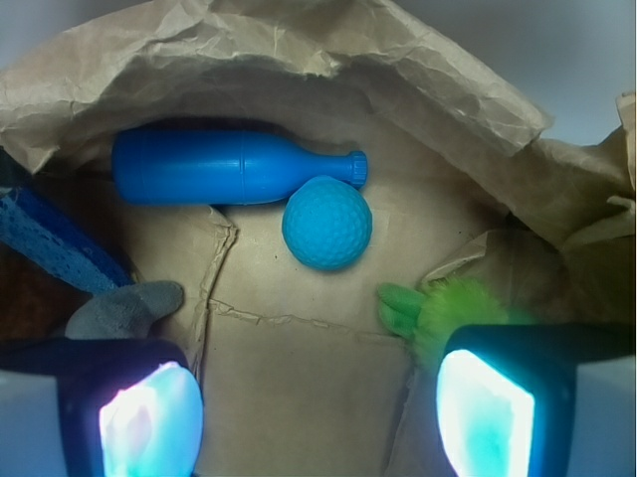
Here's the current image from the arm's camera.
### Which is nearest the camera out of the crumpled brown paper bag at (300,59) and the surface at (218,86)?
the crumpled brown paper bag at (300,59)

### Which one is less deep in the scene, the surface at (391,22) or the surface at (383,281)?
the surface at (391,22)

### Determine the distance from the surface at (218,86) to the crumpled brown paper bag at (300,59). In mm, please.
50 mm

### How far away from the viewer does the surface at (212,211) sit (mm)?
155 mm

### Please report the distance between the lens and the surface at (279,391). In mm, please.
166 mm

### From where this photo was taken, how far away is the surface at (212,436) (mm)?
166 mm

